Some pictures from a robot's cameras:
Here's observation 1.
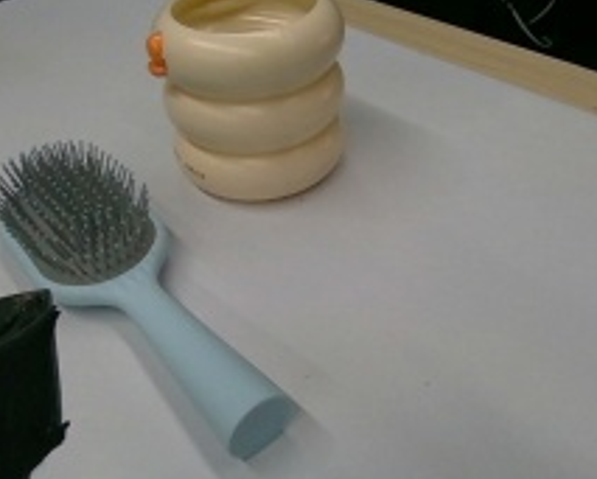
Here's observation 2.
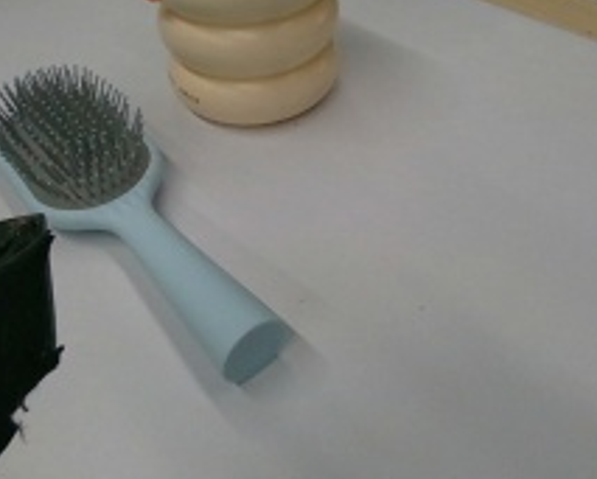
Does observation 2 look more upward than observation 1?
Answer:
no
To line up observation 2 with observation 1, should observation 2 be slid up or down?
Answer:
down
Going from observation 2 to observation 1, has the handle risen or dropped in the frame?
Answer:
dropped
